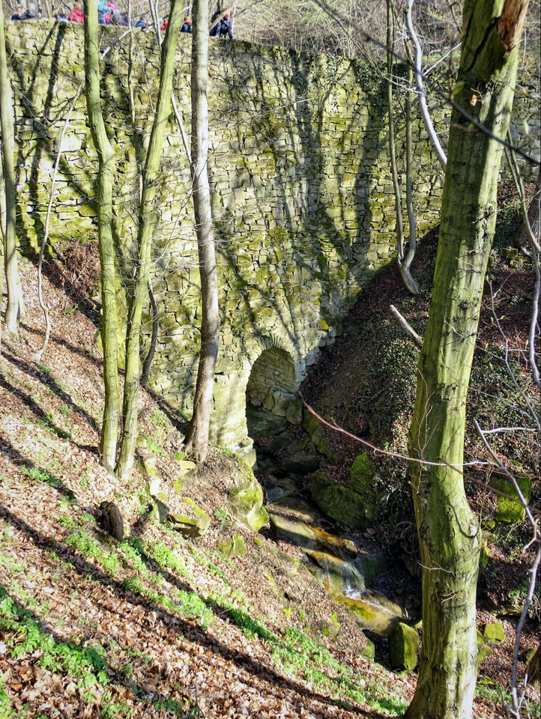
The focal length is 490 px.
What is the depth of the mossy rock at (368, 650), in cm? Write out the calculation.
Edges: (368, 639), (368, 660)
Actual size ≈ 28.7 cm
Apparent size = 660 − 639 = 21 px
Depth = focal length × actual size / apparent size = 490 × 28.7 / 21 = 669.7 cm
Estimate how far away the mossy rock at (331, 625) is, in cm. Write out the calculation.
Edges: (336, 613), (324, 635)
Actual size ≈ 34.1 cm
Apparent size = √((336 − 324)² + (635 − 613)²) = 25 px
Depth = focal length × actual size / apparent size = 490 × 34.1 / 25 = 668.4 cm
